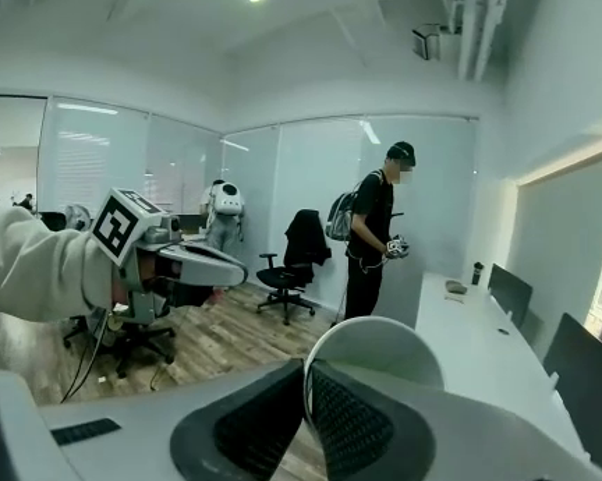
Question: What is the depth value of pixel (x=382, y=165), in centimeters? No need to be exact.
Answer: 208

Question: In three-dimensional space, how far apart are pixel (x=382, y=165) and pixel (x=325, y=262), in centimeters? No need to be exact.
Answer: 124

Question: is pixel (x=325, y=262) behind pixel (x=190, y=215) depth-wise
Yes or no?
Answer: No

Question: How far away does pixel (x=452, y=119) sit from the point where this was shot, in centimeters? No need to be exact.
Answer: 166

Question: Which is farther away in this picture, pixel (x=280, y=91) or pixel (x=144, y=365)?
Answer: pixel (x=280, y=91)

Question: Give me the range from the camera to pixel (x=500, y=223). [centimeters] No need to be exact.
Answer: 146

